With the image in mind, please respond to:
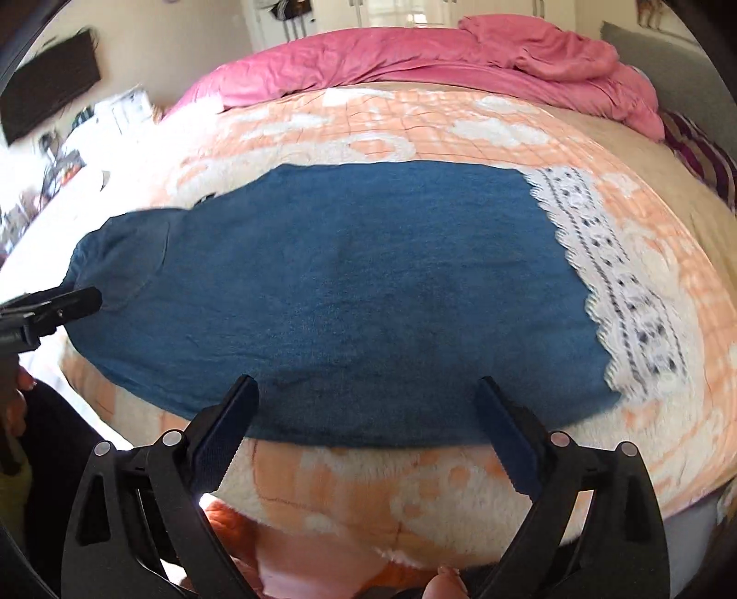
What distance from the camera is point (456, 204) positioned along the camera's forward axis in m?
0.181

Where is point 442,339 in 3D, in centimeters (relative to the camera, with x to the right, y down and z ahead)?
(3.5, 1.7, 12.5)

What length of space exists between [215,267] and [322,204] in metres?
0.088

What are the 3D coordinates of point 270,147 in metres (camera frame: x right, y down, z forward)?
(-0.137, -0.223, 0.345)

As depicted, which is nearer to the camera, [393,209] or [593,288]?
[593,288]

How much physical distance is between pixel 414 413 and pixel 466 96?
1.901 ft

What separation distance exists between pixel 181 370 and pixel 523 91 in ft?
2.753

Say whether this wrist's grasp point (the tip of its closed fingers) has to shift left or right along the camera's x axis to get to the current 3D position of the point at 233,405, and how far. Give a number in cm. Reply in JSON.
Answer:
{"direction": "left", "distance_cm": 4.9}

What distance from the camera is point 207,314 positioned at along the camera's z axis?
5.98 inches

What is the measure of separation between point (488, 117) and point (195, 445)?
479 millimetres

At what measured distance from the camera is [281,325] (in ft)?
0.462

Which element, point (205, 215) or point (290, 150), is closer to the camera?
point (205, 215)

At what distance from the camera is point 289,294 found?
0.151m

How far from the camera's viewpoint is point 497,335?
0.400 ft

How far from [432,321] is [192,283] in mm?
158

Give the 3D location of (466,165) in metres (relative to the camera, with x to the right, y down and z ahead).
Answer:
(0.087, -0.120, 0.215)

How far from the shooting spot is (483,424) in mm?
97

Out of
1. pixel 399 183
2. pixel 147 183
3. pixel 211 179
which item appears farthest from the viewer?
pixel 147 183

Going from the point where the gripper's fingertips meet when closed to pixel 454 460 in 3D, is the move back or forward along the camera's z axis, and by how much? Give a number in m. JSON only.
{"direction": "back", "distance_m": 0.027}

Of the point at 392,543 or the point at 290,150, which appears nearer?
the point at 392,543

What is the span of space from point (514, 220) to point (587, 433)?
0.450ft

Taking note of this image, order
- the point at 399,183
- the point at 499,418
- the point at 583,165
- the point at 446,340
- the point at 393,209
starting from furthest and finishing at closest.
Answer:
1. the point at 583,165
2. the point at 399,183
3. the point at 393,209
4. the point at 446,340
5. the point at 499,418

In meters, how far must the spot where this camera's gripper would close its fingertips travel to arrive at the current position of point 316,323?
0.038

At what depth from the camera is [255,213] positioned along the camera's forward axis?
20.0 centimetres

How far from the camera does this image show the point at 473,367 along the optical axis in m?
0.116

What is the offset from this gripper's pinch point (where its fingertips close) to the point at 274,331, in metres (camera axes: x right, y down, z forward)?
(-0.048, -0.022, 0.010)

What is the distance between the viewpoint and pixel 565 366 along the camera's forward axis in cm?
10.6
